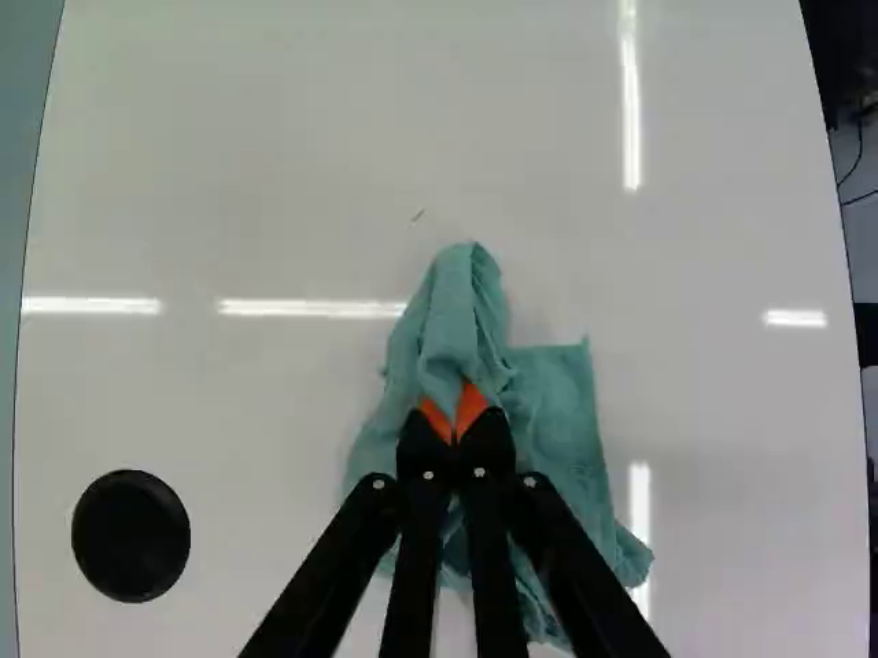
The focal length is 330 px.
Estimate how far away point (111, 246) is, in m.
0.222
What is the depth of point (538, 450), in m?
0.207
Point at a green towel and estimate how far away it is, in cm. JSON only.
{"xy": [449, 335], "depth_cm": 18.9}
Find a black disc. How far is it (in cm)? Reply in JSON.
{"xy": [132, 535], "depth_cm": 20.5}
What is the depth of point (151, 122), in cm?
22.8
